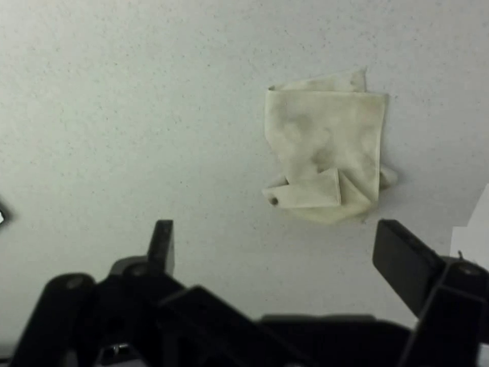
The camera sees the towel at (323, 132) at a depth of 19.4 inches.
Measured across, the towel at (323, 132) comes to 5.6 inches.
